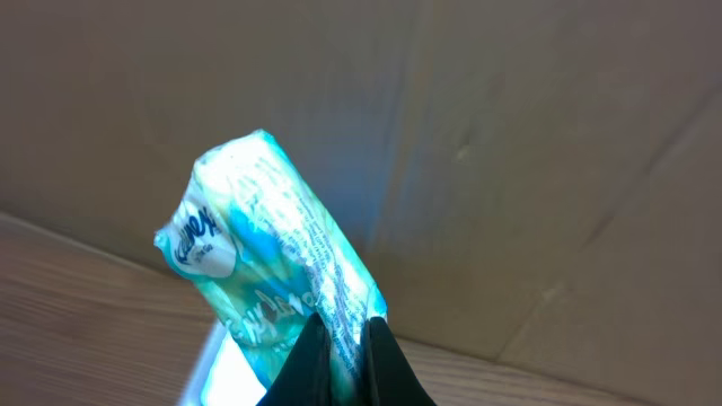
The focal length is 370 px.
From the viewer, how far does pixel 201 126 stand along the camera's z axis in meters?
0.258

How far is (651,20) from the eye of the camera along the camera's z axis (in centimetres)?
15.8

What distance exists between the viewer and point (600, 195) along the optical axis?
0.219m

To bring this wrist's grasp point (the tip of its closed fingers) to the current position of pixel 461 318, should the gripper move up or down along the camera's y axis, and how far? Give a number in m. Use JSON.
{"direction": "down", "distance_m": 0.071}

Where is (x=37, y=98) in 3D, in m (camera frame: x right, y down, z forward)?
(-0.249, -0.080, 0.282)

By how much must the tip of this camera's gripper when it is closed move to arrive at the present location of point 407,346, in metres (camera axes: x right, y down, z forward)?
(0.049, 0.106, 0.258)

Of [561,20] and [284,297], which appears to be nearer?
[284,297]

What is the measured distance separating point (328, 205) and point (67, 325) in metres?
0.280

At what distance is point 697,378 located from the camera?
0.317 meters

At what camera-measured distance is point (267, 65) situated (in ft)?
0.703

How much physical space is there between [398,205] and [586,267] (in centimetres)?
14.1

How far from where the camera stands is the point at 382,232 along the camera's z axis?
0.280 m

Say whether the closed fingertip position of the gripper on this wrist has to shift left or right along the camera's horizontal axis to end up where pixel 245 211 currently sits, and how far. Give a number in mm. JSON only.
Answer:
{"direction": "left", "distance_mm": 26}

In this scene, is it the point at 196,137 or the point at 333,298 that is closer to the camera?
the point at 333,298

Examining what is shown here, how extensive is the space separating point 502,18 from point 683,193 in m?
0.148

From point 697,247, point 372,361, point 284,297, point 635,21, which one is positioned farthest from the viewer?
point 697,247

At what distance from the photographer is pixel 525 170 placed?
8.61 inches

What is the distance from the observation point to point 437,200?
0.249 metres

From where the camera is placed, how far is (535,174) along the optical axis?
21.9 cm

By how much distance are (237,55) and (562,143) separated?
0.193 m

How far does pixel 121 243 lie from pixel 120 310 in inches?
3.13

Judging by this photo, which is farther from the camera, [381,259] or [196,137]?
[381,259]

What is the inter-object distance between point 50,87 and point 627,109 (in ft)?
1.243

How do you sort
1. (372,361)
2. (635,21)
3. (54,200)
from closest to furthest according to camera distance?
1. (372,361)
2. (635,21)
3. (54,200)

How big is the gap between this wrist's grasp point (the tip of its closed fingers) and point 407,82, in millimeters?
148

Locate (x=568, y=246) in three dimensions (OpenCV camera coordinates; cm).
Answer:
(14.4, 3.1, 24.9)

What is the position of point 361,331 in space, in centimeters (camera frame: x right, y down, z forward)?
(0.1, 3.1, 8.8)
